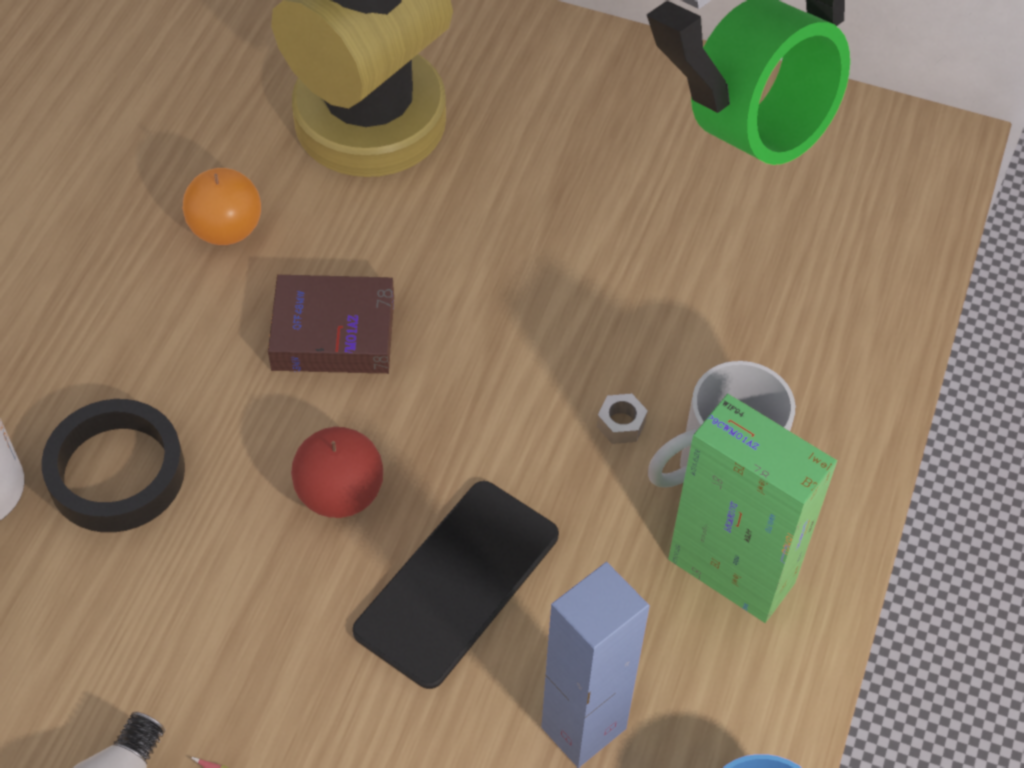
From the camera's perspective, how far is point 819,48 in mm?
1060

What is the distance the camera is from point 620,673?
1.029 m

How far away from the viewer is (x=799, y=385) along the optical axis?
128.6 cm

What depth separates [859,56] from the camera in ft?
4.720

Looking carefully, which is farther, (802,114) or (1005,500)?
(1005,500)

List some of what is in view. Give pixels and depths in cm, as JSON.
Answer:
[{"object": "box", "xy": [592, 663], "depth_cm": 97.5}, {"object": "nut", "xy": [623, 407], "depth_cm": 126.2}]

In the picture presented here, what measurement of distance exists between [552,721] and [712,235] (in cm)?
45.1

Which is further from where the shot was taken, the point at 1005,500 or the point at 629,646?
the point at 1005,500

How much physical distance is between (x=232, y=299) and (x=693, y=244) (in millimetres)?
369

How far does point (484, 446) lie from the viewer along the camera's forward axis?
125.1 centimetres

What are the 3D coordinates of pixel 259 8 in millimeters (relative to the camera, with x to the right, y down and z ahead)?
(-224, -333, 1499)

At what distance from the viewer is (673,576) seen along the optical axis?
1194mm

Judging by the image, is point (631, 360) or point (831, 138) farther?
point (831, 138)

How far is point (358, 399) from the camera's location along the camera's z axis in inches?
50.09

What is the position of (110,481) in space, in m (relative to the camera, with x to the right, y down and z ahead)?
(-0.292, 0.071, 1.230)

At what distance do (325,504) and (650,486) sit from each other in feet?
0.781

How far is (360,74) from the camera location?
1280 mm

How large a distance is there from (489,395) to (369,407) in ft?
0.298
